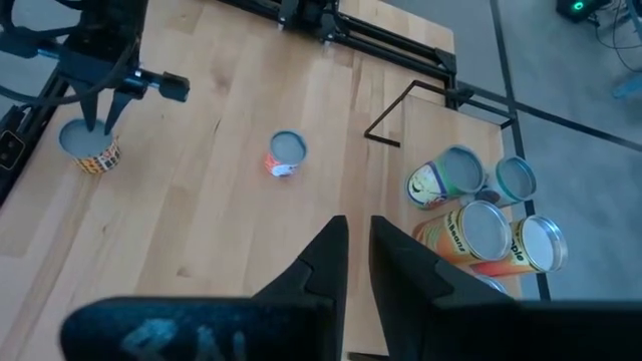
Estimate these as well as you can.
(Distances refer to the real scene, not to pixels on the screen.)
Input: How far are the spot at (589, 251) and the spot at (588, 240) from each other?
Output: Estimated: 7.7 cm.
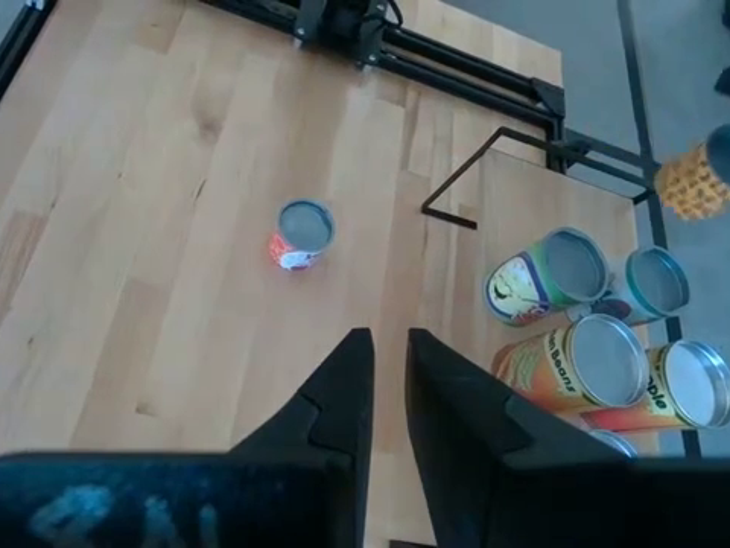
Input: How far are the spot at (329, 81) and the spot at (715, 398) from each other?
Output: Estimated: 57.4 cm.
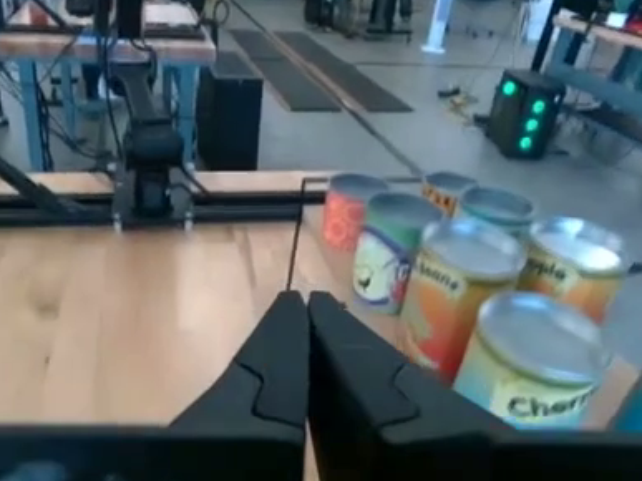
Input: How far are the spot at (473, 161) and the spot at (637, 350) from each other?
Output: Estimated: 188.1 cm.
